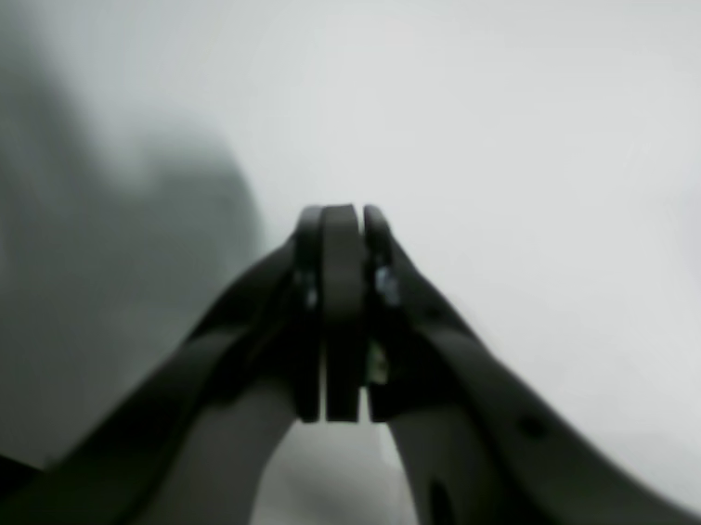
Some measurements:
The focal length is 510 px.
From where this photo was taken, how far away is point (x=90, y=360)?
Options: 20.8 centimeters | 44.3 centimeters
Answer: 20.8 centimeters
how much further is point (x=358, y=198) than point (x=360, y=287) from the cam
Options: 4.9 centimeters | 8.5 centimeters | 2.8 centimeters
Answer: 8.5 centimeters
How far off is point (x=1, y=351) from whoever took this picture?
Options: 22.2 centimeters | 11.7 centimeters
Answer: 22.2 centimeters
Which is nearer to us in this shot, point (x=674, y=484) or point (x=198, y=167)?
Options: point (x=674, y=484) | point (x=198, y=167)
Answer: point (x=674, y=484)
how far point (x=198, y=167) from point (x=1, y=351)
Options: 1.7 centimeters | 12.7 centimeters | 6.6 centimeters | 3.4 centimeters
Answer: 12.7 centimeters
Point (x=44, y=188): less than 10 centimeters from camera?
Options: No | Yes
Answer: No
